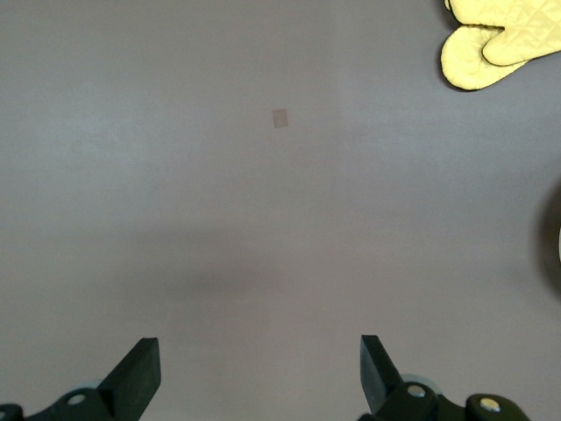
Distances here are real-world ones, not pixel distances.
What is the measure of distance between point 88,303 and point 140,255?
0.482 feet

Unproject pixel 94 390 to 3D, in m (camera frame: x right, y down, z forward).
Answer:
(-0.060, 0.056, 0.107)

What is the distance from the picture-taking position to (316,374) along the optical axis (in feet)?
2.050

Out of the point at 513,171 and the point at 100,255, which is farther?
the point at 100,255

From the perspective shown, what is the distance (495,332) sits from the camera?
58.7cm

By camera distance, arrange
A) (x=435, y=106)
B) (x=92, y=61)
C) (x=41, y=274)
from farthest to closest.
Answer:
(x=41, y=274)
(x=92, y=61)
(x=435, y=106)

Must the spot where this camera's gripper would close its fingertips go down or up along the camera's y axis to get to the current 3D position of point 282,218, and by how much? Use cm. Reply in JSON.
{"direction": "up", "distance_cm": 5.5}

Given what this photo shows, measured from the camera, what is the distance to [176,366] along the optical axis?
2.121 feet

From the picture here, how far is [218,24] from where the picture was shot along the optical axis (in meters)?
0.561

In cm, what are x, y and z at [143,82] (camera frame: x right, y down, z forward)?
(-24.2, -22.9, 58.3)

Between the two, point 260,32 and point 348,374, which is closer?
point 260,32

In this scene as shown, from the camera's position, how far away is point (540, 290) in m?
0.571

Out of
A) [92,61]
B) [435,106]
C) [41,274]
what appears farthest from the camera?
[41,274]

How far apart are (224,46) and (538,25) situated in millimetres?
478

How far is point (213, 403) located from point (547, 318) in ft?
2.032

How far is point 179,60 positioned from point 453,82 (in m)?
0.449

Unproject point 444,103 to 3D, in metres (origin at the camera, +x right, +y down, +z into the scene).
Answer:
(0.262, -0.180, 0.546)

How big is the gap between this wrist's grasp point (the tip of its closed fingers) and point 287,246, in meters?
0.433

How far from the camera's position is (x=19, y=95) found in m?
0.604

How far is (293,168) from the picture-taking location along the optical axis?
0.579 meters

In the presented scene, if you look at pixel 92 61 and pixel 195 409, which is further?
pixel 195 409

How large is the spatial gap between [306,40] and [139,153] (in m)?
0.345

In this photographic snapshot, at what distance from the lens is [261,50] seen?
0.560 m

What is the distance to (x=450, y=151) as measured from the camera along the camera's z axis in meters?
0.555

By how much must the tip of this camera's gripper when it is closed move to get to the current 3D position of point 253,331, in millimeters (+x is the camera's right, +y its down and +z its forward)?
(-44, 152, 460)

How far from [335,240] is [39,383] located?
2.155ft

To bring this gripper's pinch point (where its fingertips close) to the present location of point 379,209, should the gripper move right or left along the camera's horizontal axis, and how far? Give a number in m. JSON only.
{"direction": "right", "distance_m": 0.173}
